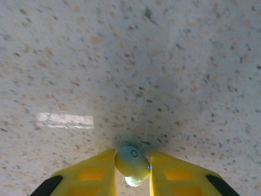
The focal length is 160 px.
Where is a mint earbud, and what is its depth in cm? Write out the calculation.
Position in the image: (131, 157)
Opposite edges: (119, 149), (144, 179)
Apparent size = sqrt((144 - 119)^2 + (179 - 149)^2) = 39 px
Physical size: about 2.2 cm
Distance from the camera = focal length * physical size / apparent size = 160 * 2.2 / 39 = 9.0 cm
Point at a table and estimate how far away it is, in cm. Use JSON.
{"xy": [123, 61], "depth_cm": 7.8}
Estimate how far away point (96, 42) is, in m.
0.075
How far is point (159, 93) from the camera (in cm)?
8.3
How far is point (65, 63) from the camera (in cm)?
7.9
